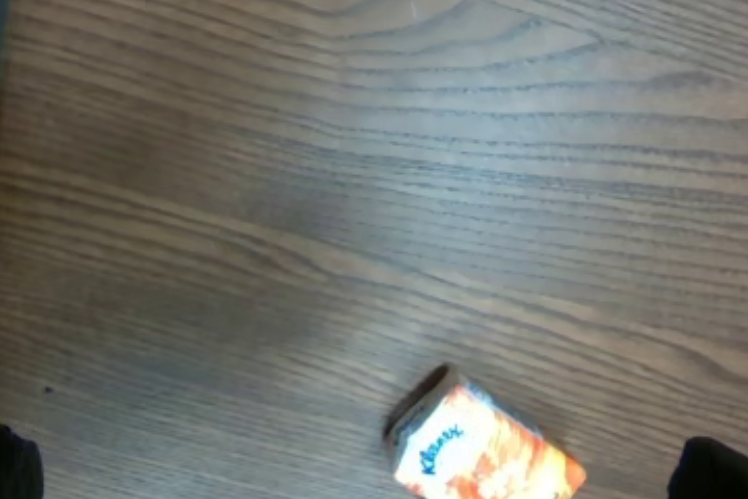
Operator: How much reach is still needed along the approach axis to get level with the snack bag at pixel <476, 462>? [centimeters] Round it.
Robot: 15cm
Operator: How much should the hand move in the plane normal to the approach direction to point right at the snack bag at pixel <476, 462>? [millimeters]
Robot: right by 57mm / down by 149mm
